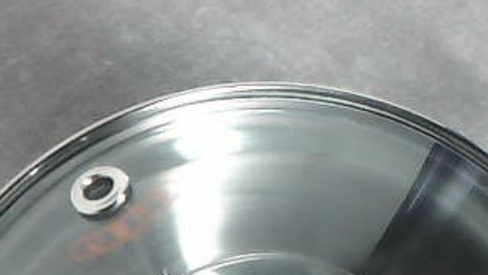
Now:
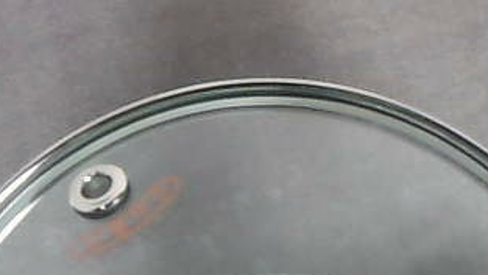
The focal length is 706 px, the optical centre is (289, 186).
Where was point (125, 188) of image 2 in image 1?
moved
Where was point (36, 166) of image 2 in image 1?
moved
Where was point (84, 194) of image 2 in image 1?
moved
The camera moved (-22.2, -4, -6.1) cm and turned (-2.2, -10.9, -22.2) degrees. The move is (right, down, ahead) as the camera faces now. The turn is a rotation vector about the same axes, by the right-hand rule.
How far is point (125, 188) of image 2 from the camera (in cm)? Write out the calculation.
In image 1: it moved, so can't triangulate
Depth: about 15.2 cm
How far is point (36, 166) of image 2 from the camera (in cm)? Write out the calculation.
In image 1: it moved, so can't triangulate
Depth: about 15.3 cm
